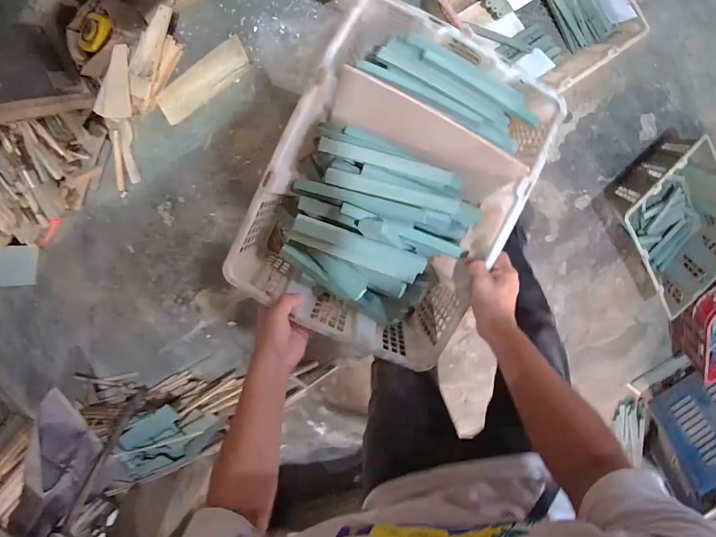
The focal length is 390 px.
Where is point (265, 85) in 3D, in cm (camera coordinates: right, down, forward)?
(-25.9, -49.8, 96.1)

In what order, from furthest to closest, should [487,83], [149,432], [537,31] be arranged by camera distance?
[149,432] → [537,31] → [487,83]

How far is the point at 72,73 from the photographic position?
30.20 inches

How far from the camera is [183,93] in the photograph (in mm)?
956

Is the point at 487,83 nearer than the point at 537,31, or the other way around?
the point at 487,83

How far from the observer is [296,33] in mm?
873

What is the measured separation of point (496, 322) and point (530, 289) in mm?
395

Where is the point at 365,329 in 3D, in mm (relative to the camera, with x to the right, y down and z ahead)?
(12, 95, 600)

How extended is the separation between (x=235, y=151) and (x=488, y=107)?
0.781 m

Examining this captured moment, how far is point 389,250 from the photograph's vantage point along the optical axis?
1.892ft

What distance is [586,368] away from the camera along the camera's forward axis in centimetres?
138.5

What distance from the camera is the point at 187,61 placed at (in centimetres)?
92.3

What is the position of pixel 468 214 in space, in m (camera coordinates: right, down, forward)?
(0.174, -0.085, 0.594)

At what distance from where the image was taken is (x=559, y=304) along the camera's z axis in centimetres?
124.2

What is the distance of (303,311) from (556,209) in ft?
2.924

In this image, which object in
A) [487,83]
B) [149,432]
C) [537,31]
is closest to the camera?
[487,83]

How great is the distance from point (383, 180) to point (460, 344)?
2.980 ft

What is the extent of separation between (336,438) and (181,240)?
1052 mm

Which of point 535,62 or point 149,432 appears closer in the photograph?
point 535,62

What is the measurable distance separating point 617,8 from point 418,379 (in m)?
1.046

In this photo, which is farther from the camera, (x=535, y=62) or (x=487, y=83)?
(x=535, y=62)

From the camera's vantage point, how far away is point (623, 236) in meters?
1.096

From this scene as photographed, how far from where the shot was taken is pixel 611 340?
1.296 m
